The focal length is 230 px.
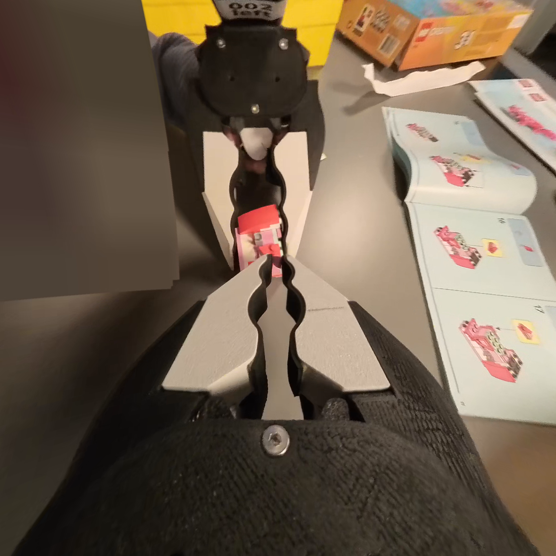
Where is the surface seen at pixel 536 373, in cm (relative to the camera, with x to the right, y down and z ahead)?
(19.2, 7.1, 17.4)

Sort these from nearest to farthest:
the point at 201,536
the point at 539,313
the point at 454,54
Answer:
the point at 201,536
the point at 539,313
the point at 454,54

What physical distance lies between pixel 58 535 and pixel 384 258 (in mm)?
230

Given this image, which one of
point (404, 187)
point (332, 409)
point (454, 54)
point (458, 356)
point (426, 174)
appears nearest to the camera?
point (332, 409)

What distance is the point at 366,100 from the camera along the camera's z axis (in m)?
0.344

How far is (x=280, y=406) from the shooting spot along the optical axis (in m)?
0.155

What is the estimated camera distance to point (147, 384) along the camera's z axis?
0.065 m

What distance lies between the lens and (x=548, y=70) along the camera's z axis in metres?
2.201

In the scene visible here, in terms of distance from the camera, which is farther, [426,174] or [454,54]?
[454,54]

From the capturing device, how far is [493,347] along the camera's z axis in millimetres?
181

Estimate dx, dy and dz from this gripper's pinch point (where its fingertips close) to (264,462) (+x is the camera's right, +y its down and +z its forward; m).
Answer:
(-0.002, 0.051, -0.107)

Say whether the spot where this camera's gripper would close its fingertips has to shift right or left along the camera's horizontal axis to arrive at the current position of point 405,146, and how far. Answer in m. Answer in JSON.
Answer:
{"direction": "right", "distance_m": 0.153}

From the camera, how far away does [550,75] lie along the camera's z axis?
216.5 cm

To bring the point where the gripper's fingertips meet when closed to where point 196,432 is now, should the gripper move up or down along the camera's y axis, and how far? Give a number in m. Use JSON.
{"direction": "down", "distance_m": 0.048}

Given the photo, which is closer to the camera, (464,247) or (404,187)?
(464,247)

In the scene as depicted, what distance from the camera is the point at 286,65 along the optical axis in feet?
0.508

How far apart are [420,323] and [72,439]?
0.251 m

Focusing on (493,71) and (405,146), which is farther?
(493,71)

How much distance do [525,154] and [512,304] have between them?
0.246 metres

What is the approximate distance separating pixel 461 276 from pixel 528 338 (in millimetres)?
65

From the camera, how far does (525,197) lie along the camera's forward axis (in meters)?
0.240

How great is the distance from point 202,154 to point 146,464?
6.91 inches

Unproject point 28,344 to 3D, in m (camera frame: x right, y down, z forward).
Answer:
(-0.175, 0.047, 0.164)

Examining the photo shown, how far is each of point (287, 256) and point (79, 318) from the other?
0.165 metres

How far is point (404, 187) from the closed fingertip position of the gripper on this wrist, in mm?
200

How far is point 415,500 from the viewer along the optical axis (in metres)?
0.042

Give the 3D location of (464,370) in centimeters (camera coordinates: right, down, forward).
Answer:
(13.7, 6.8, 17.2)
